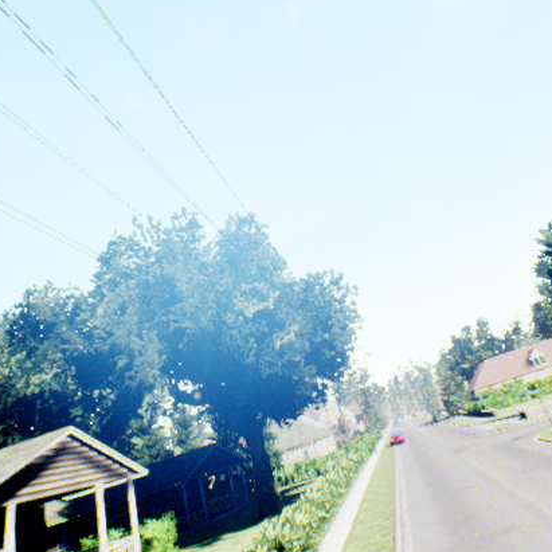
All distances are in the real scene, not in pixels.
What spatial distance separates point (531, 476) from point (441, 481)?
603cm

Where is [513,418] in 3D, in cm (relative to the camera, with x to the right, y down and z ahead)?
(2391, 1401, 4675)

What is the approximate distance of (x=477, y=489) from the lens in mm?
19769

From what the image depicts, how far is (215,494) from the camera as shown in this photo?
53.2 meters

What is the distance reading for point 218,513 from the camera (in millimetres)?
43065

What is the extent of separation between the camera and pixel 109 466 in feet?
68.8

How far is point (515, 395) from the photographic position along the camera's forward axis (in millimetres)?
68650

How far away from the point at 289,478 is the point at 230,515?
13973 millimetres

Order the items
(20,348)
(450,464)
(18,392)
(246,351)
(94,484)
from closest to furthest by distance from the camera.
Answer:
(94,484) < (246,351) < (450,464) < (18,392) < (20,348)

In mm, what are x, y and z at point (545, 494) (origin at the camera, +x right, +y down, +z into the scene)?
(8943, 7142, 15770)

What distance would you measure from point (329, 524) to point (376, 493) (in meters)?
5.52

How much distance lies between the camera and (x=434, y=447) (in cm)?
4220

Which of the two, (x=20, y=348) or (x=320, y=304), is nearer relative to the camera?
(x=320, y=304)

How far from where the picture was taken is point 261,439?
33.7 metres

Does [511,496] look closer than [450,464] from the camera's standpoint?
Yes

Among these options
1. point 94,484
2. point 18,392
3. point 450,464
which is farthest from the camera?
point 18,392

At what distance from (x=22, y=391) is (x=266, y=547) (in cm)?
3435

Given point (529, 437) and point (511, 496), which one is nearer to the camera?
point (511, 496)

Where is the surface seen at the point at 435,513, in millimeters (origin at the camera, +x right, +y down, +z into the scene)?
(6020, 8883, 17952)

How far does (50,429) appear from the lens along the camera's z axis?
44.6 m

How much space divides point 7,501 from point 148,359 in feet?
38.1

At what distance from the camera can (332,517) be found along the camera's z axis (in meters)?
23.1

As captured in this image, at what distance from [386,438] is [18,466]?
79.3 metres
